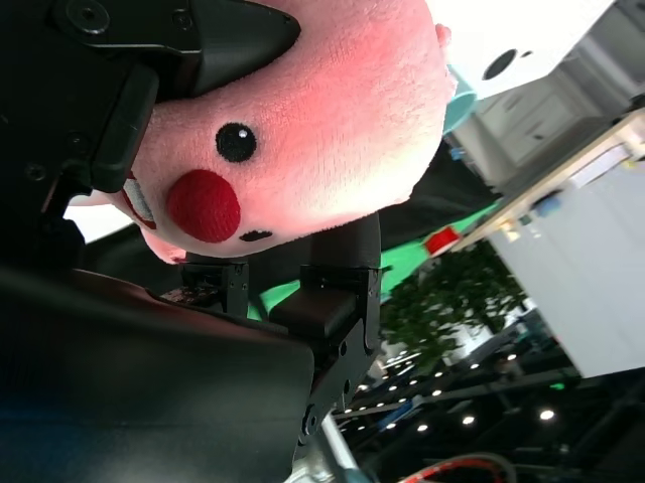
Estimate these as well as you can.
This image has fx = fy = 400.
depth from camera for the doll at (313, 132)
I need it in centimetres. Spell it out.
Eight centimetres.
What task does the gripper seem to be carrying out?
Gripping a plush toy
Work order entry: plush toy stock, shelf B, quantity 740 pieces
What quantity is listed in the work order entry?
740 pieces
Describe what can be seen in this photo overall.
A black gripper is close to a pink plush toy with a round red cheek and black eyes. The view is tilted, with a white surface, some green foliage and a dark ceiling dotted with bright lights in the background.
what is distance of the surface at (511, 238) to the camera
I need it in centimetres. Spell it out.
Two hundred fifty-one centimetres.
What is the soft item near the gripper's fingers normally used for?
Playing or cuddling
Between the surface at (91, 38) and the doll at (313, 132), what's the distance in centimetres? Spell it out.
Four centimetres.
How far does the camera sit from the surface at (91, 38) in centimetres? Spell it out.
Six centimetres.
